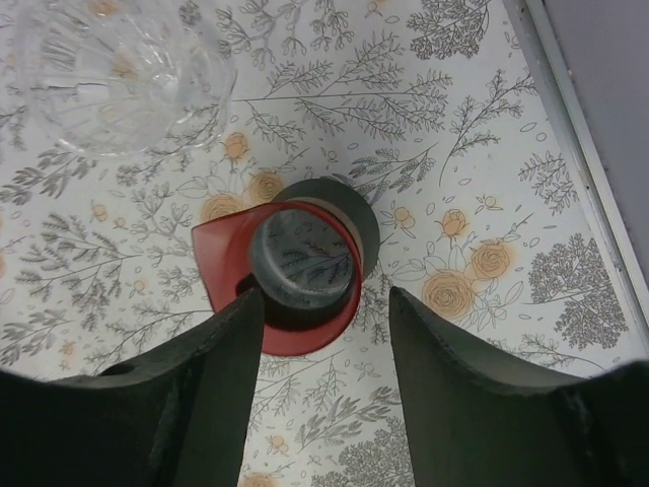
**Depth check: is the spot at [117, 228] in front of the spot at [588, 226] from the camera's point of view?
A: No
B: Yes**
A

**please estimate depth for the spot at [364, 462]
A: 65 centimetres
B: 34 centimetres**
B

**What's the z-distance of the spot at [501, 206] from the camera?
A: 29 centimetres
B: 19 centimetres**
A

**Work out how far the spot at [128, 455] is from the camera's viewpoint.
A: 4 centimetres
B: 2 centimetres
C: 9 centimetres
D: 6 centimetres**
D

